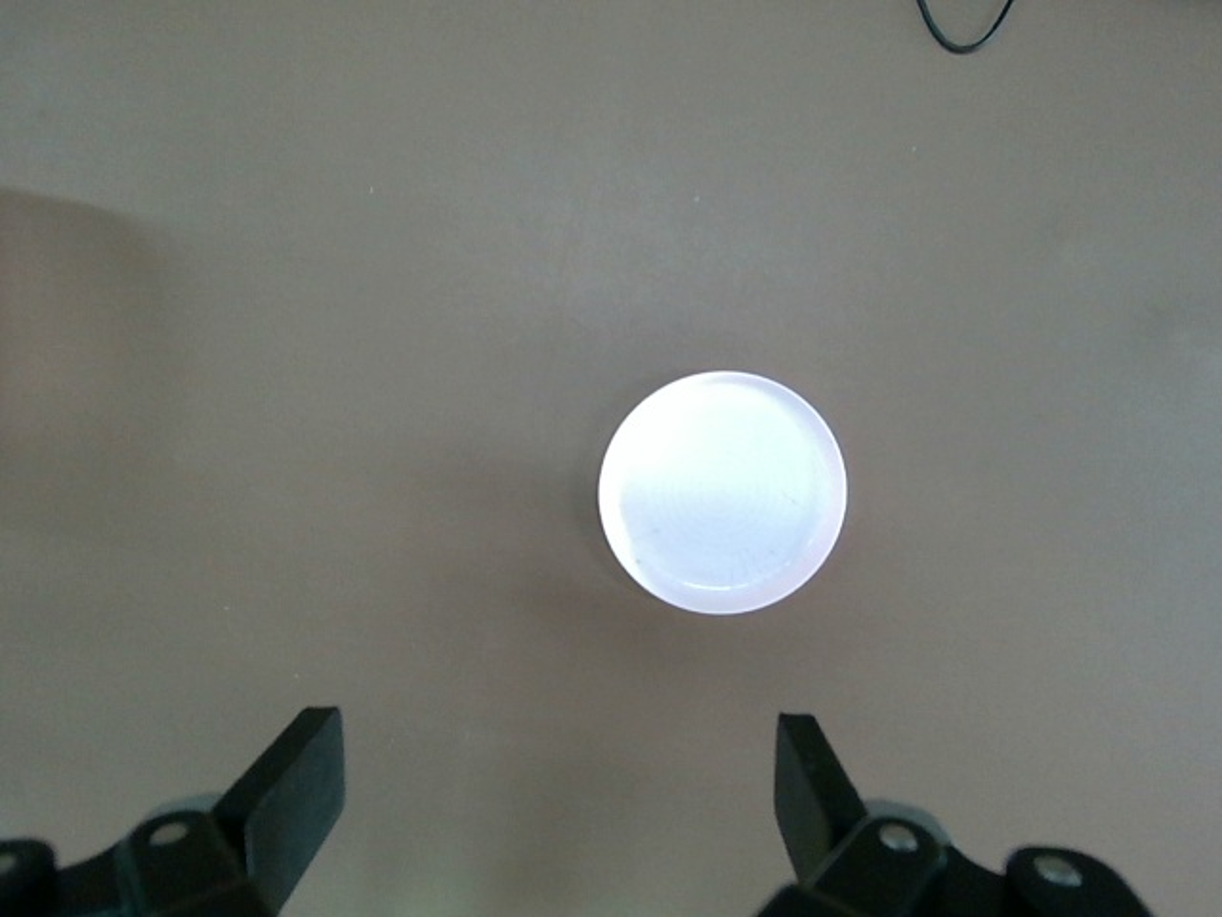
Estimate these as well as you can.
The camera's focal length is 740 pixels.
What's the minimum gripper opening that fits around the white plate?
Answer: About 0.18 meters.
